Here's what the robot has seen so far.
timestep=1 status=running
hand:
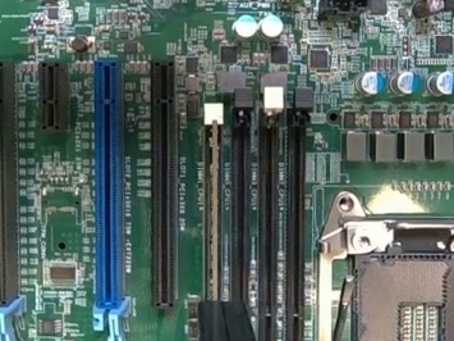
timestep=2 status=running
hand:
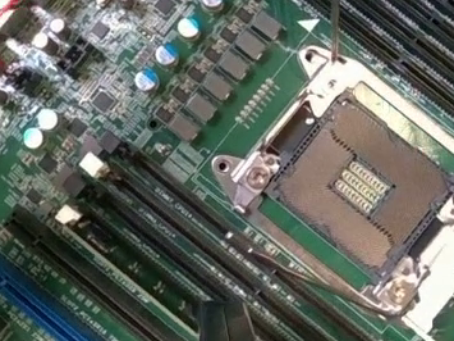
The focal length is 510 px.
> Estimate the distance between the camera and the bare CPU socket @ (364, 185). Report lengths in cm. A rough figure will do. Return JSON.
{"value_cm": 21}
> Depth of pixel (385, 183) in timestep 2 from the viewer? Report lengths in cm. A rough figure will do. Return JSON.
{"value_cm": 21}
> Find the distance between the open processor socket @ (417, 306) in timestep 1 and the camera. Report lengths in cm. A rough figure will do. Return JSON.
{"value_cm": 20}
